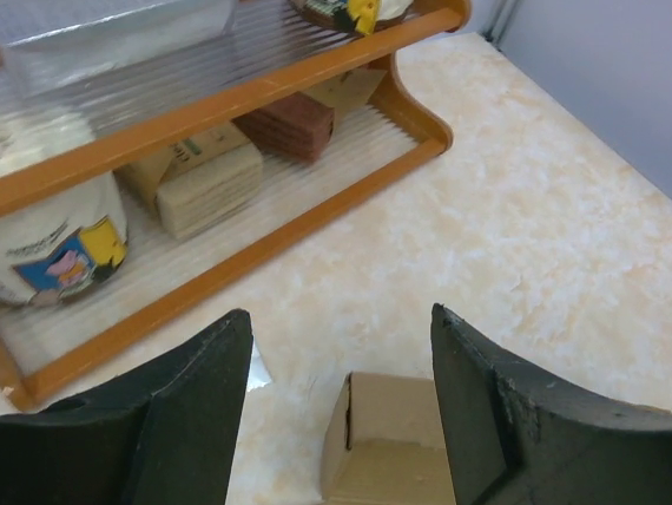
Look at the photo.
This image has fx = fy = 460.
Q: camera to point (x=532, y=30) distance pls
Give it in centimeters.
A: 74.2 centimeters
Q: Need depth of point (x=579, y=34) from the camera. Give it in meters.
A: 0.681 meters
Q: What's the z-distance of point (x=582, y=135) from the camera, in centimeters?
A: 64.3 centimeters
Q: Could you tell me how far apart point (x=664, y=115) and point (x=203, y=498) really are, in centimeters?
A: 74.1 centimeters
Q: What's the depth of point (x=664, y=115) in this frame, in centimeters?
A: 61.7 centimeters
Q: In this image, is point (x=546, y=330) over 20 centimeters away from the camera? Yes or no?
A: Yes
